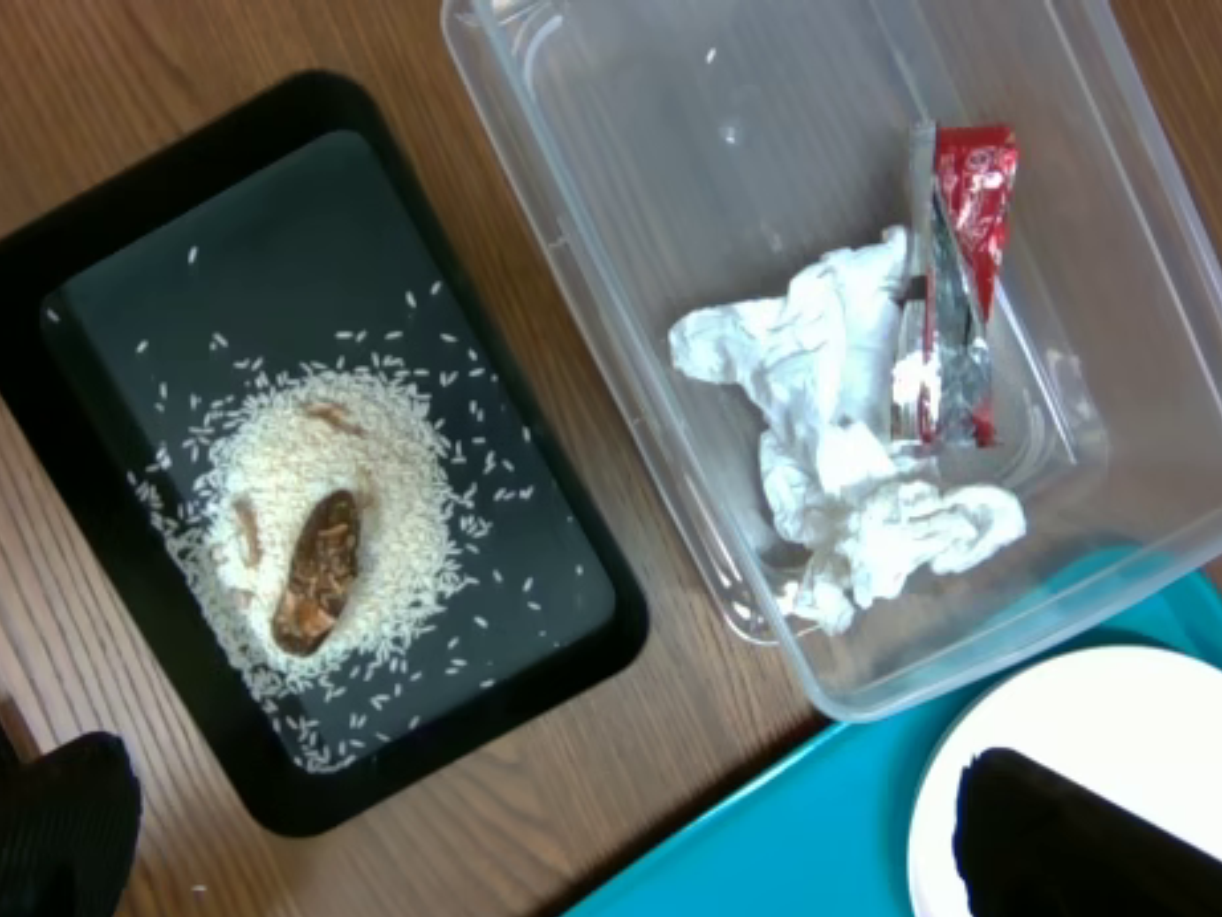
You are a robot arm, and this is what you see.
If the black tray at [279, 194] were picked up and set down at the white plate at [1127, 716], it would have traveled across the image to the right.
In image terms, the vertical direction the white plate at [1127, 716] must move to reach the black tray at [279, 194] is up.
